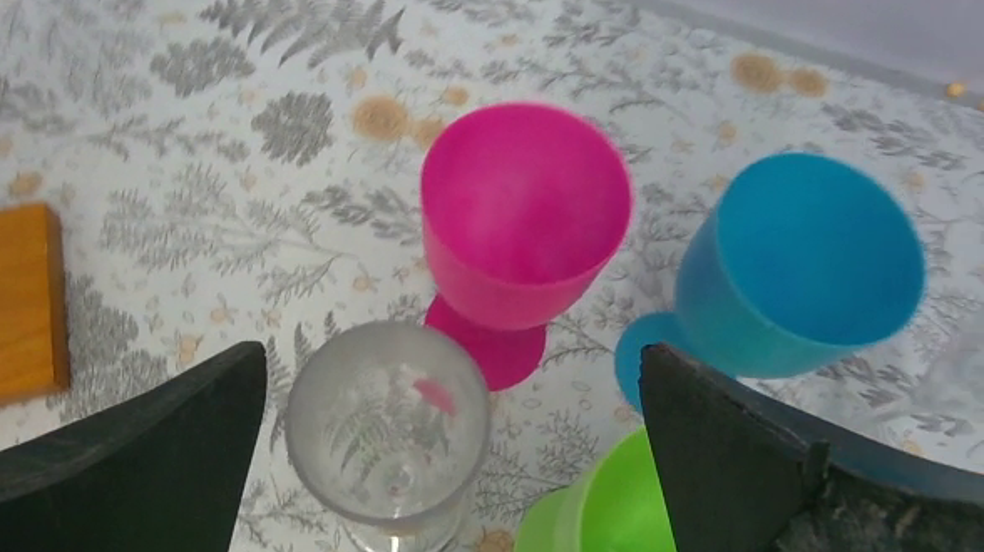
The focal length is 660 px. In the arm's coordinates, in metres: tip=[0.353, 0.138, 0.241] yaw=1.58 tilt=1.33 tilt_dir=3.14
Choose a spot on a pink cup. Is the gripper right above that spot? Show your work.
Pink cup: pixel (527, 199)
Going straight down, the gripper lands at: (448, 388)
Gap right in the image ≈ 0.041 m
Gap up in the image ≈ 0.124 m
Image right, in the arm's axes = (cos(yaw), sin(yaw)) = (cos(1.58), sin(1.58)) = (-0.009, 1.000)
Image up, in the arm's axes = (-sin(yaw), cos(yaw)) = (-1.000, -0.009)
Move = gap right * image right + gap up * image up = 0.041 * (-0.009, 1.000) + 0.124 * (-1.000, -0.009) = (-0.124, 0.040) m
New position = tip + move = (0.353, 0.138) + (-0.124, 0.040) = (0.229, 0.178) m
Distance to move = sqrt((-0.124)^2 + 0.040^2) = 0.130 m
Lined up (within 0.02 m)? 0.130 >= 0.02, so no
